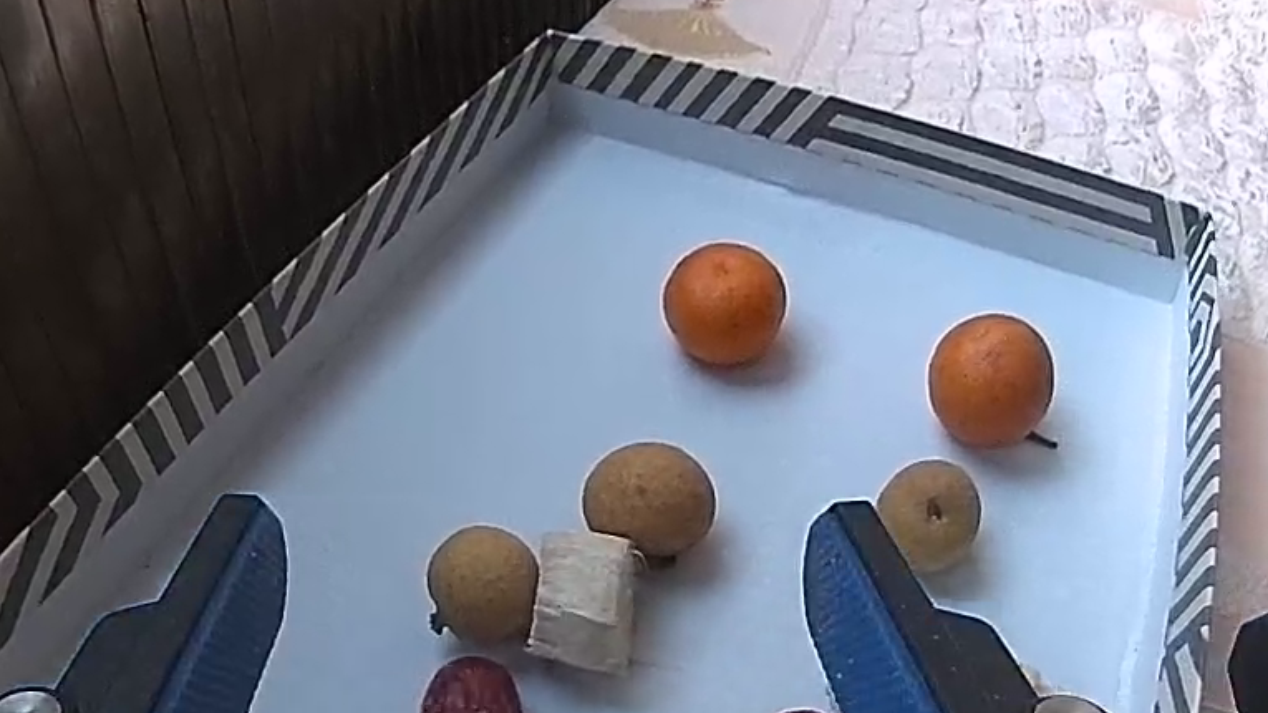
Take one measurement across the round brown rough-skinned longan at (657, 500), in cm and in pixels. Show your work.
Actual size ≈ 2.8 cm
Endpoints: (595, 467), (710, 529)
Apparent size = √((710 - 595)² + (529 - 467)²) = 131 px
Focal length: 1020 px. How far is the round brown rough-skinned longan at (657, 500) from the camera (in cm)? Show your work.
Depth = focal length × actual size / apparent size = 1020 × 2.8 / 131 = 21.8 cm
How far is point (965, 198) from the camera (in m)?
0.29
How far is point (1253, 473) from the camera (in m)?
0.23
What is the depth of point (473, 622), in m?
0.19
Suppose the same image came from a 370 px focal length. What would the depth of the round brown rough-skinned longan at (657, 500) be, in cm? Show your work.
Depth = focal length × actual size / apparent size = 370 × 2.8 / 131 = 7.9 cm
